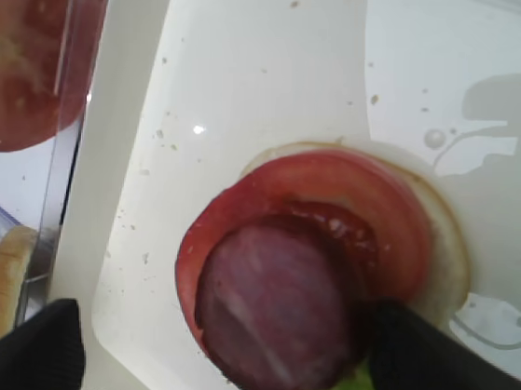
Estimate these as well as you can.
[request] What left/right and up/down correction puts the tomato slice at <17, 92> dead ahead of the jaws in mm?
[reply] To aim the arm at the tomato slice at <17, 92>, jog it 87 millimeters left and 49 millimeters up.
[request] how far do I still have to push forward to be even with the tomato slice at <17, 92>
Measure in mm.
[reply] Projected onto the approach axis, the distance from the fingertips to the tomato slice at <17, 92> comes to 98 millimeters.
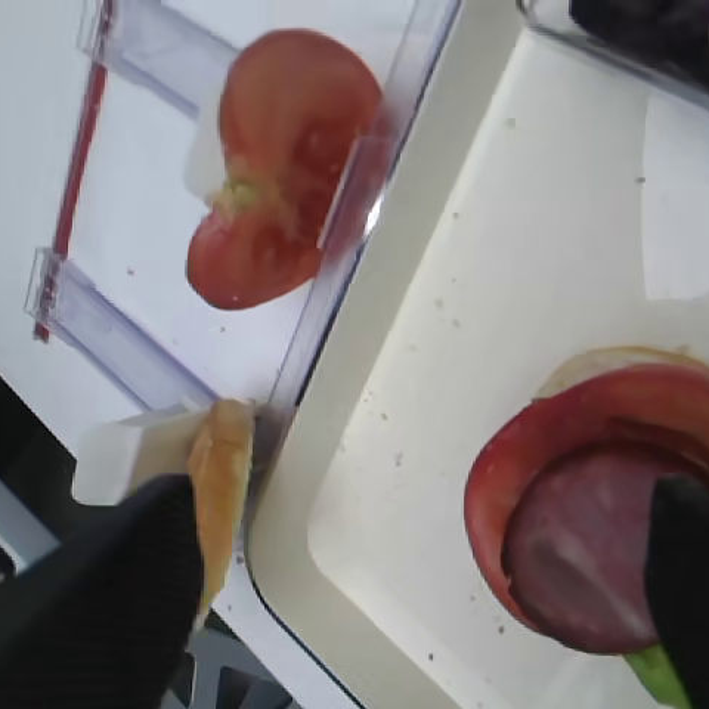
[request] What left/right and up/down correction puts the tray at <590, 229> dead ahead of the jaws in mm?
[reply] To aim the arm at the tray at <590, 229>, jog it 51 millimeters right and 23 millimeters up.
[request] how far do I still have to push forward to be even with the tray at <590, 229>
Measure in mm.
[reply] Projected onto the approach axis, the distance from the fingertips to the tray at <590, 229> comes to 114 millimeters.
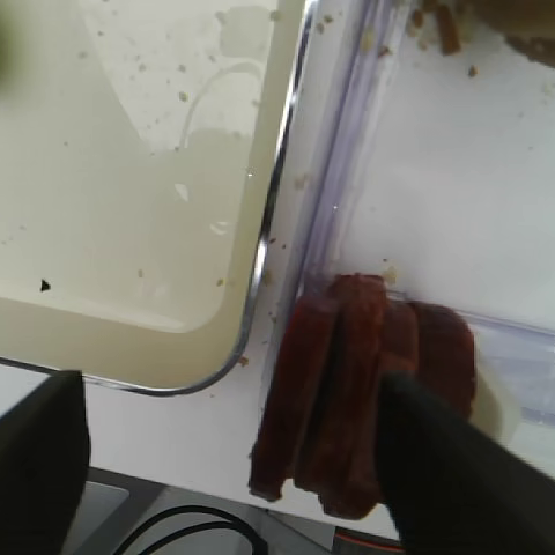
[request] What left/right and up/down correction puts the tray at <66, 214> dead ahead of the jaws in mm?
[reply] To aim the arm at the tray at <66, 214>, jog it 56 millimeters left and 18 millimeters up.
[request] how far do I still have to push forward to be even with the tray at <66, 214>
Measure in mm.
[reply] Projected onto the approach axis, the distance from the fingertips to the tray at <66, 214> comes to 86 millimeters.
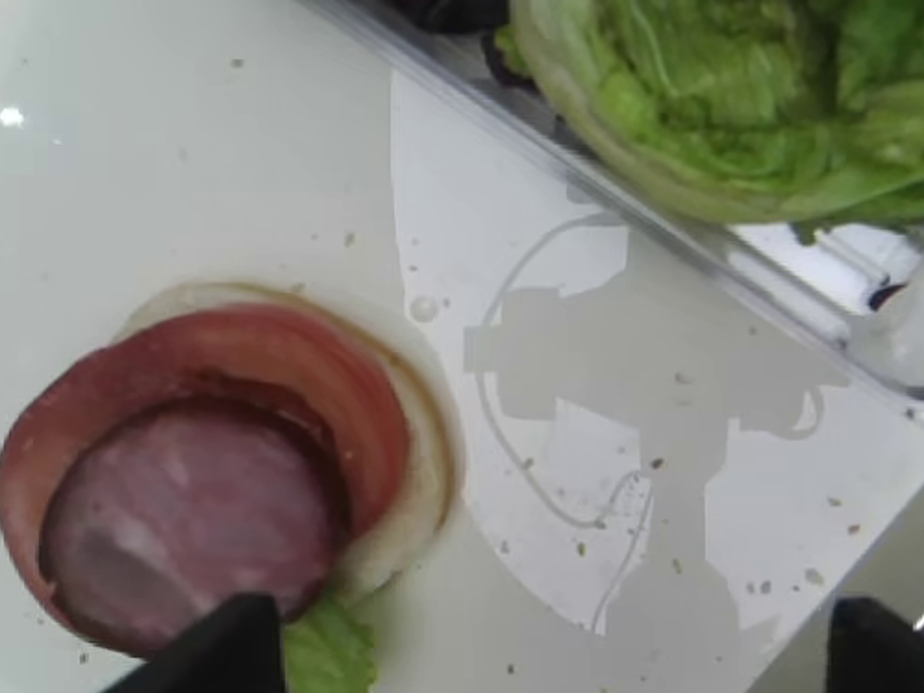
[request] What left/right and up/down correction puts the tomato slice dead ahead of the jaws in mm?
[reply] To aim the arm at the tomato slice, jog it 57 millimeters left and 16 millimeters up.
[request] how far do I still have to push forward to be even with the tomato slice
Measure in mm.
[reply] Projected onto the approach axis, the distance from the fingertips to the tomato slice comes to 81 millimeters.
